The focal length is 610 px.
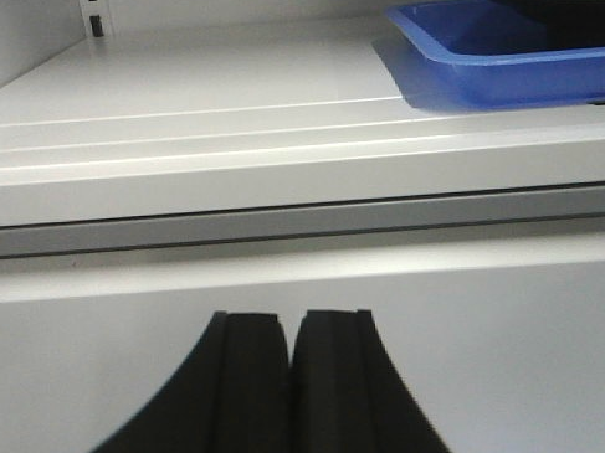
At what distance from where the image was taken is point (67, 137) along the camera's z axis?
0.37 metres

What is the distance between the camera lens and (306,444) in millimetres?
77

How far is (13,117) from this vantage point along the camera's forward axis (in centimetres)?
41.4

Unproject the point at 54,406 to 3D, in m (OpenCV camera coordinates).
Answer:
(-0.151, 0.109, 0.379)

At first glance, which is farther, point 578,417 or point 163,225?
point 578,417

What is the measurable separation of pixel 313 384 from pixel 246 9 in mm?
677

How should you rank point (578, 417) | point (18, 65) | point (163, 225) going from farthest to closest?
1. point (18, 65)
2. point (578, 417)
3. point (163, 225)

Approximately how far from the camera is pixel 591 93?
0.34 m

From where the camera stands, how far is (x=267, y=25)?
686 mm

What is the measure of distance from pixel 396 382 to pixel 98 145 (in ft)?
0.98

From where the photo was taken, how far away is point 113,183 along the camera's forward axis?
0.31m

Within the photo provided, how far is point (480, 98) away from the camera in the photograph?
1.107ft

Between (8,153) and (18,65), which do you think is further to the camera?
(18,65)

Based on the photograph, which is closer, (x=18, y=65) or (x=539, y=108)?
(x=539, y=108)

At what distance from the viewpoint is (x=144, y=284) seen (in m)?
0.34

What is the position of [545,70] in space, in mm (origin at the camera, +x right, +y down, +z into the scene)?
(128, -82, 322)

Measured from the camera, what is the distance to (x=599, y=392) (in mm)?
394

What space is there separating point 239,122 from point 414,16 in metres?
0.24

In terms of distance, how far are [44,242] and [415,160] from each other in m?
0.20

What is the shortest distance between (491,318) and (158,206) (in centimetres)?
20.1

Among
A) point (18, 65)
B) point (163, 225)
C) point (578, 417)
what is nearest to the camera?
point (163, 225)

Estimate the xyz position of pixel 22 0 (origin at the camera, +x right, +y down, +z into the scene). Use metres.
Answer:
(-0.242, -0.196, 0.524)

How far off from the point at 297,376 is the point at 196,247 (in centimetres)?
26.2
